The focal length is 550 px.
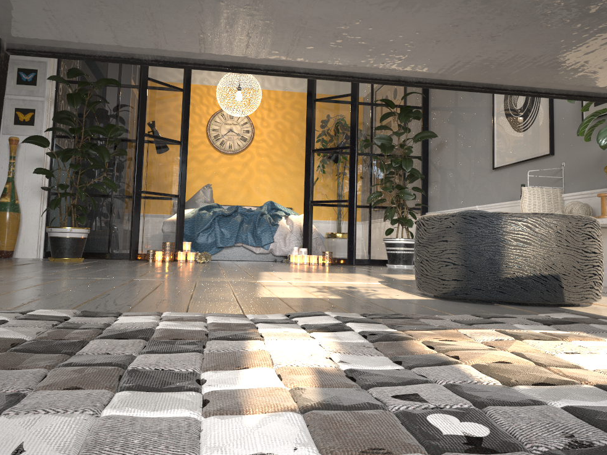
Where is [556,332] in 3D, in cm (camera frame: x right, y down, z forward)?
(57, 23, 124)

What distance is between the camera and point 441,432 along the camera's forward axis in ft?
1.79

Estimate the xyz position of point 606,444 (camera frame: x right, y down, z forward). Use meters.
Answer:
(0.29, 0.21, 0.54)

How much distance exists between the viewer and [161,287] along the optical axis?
2.35 metres

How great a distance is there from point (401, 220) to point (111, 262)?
2.75m

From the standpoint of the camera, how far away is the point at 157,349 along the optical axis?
35.5 inches

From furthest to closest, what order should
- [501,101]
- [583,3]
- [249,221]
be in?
1. [249,221]
2. [501,101]
3. [583,3]

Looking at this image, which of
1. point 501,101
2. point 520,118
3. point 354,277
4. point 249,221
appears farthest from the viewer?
point 249,221

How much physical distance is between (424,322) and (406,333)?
22 centimetres

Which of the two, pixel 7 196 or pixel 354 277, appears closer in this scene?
pixel 354 277

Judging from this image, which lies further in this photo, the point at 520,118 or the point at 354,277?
the point at 520,118

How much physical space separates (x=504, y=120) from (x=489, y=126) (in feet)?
0.98

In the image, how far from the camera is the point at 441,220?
2.12 meters

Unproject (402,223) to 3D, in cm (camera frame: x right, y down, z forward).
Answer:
(106, -5, 587)

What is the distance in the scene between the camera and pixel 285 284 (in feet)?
9.05

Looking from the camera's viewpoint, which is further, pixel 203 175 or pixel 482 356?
pixel 203 175

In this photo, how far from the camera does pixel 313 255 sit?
5.54 metres

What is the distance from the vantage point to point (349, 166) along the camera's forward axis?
555 cm

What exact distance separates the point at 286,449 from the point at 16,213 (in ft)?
17.1

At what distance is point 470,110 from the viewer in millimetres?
5125

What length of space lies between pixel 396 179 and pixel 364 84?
3.68 ft

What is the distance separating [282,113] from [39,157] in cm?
411

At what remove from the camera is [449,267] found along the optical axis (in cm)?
207
